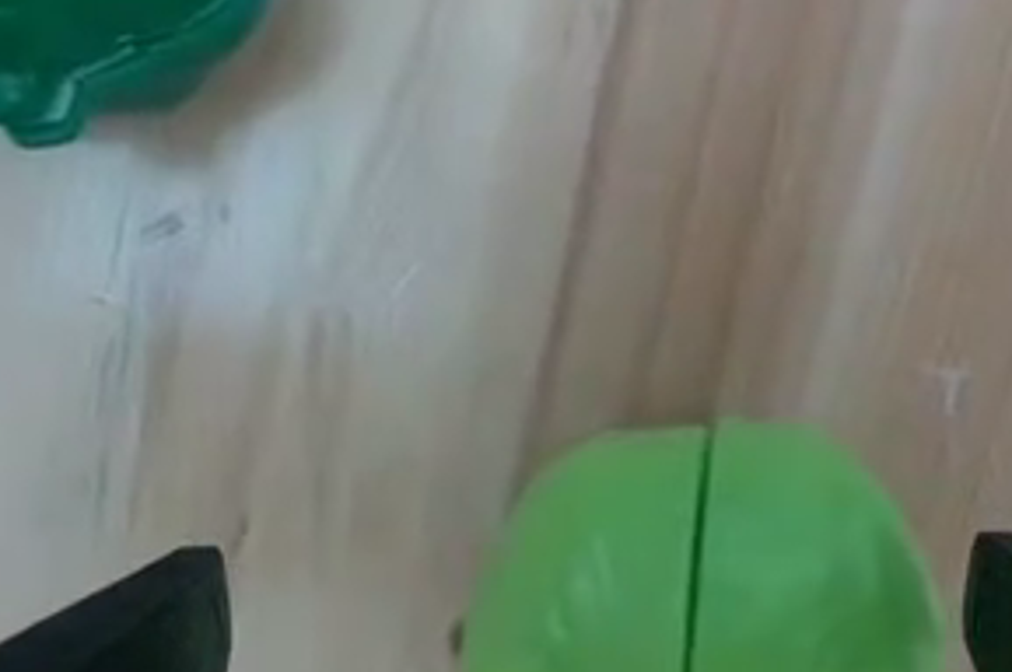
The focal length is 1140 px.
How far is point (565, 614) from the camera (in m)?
0.111
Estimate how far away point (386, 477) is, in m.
0.143
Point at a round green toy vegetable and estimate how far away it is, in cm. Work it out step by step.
Pixel: (705, 624)
Opposite edges: (463, 671), (941, 636)
Apparent size = √((941 − 463)² + (671 − 636)²) = 479 px
Physical size ≈ 4.9 cm
Distance = focal length × physical size / apparent size = 1140 × 4.9 / 479 = 11.7 cm
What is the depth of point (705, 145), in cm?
13.8
